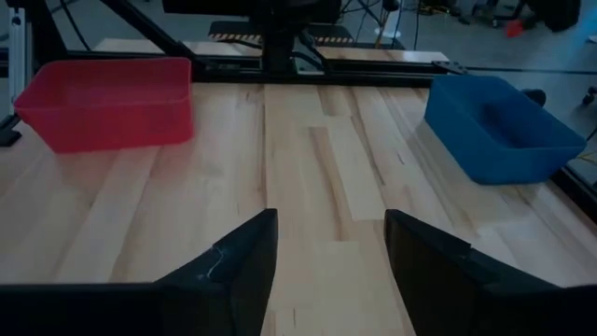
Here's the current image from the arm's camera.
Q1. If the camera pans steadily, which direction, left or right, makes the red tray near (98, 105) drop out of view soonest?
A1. Right

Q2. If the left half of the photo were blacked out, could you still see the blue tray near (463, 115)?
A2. Yes

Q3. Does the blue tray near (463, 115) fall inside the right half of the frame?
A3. Yes

